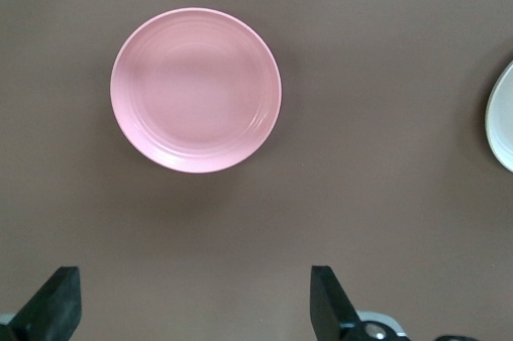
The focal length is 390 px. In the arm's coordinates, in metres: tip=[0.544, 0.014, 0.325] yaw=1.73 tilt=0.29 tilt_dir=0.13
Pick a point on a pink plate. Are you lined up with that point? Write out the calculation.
Pink plate: at (195, 90)
Going straight down, the gripper lands at: (214, 78)
Gap right in the image ~ -0.024 m
Gap up in the image ~ -0.014 m
Image right, in the arm's axes = (cos(yaw), sin(yaw)) = (cos(1.73), sin(1.73)) = (-0.159, 0.987)
Image up, in the arm's axes = (-sin(yaw), cos(yaw)) = (-0.987, -0.159)
Move = gap right * image right + gap up * image up = -0.024 * (-0.159, 0.987) + (-0.014) * (-0.987, -0.159) = (0.018, -0.021) m
New position = tip + move = (0.544, 0.014) + (0.018, -0.021) = (0.562, -0.007) m
Length of the move = sqrt(0.018**2 + (-0.021)**2) = 0.028 m
Lined up (within 0.02 m)? 0.028 >= 0.02, so no
